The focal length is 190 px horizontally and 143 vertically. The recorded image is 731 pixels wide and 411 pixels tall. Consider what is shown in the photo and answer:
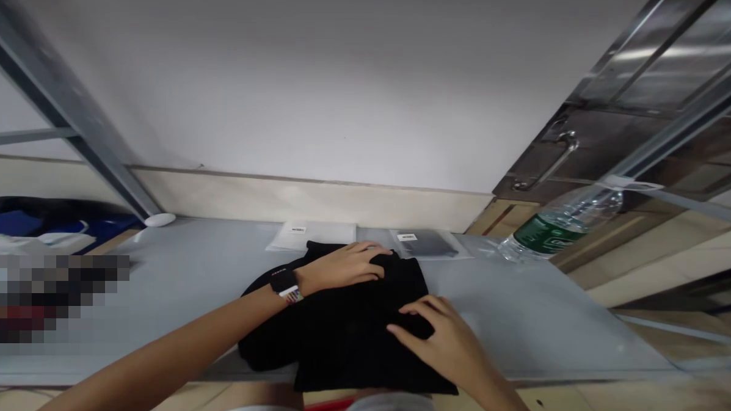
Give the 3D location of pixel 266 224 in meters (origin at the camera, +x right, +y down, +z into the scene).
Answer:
(-0.282, 0.070, 0.531)

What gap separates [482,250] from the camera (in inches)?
22.34

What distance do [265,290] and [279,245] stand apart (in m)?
0.208

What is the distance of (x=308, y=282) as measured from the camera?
288 millimetres

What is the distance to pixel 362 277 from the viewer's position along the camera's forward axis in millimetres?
345

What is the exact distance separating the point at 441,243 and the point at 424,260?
4.27 inches

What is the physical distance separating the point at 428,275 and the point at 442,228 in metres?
0.231

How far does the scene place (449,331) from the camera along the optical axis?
27.3 cm

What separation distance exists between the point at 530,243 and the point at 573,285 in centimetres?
18.0

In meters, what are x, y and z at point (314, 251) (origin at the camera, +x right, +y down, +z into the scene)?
(-0.120, 0.140, 0.436)

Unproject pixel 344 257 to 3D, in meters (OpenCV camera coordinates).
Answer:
(-0.039, 0.122, 0.338)

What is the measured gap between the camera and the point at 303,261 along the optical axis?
0.410m

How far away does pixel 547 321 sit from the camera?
38.2 cm

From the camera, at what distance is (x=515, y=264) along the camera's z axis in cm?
53.0

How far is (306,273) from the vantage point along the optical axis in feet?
0.979

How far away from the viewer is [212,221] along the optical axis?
52.8 cm

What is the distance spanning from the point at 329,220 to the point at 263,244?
0.616ft

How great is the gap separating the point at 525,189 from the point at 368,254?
620 millimetres
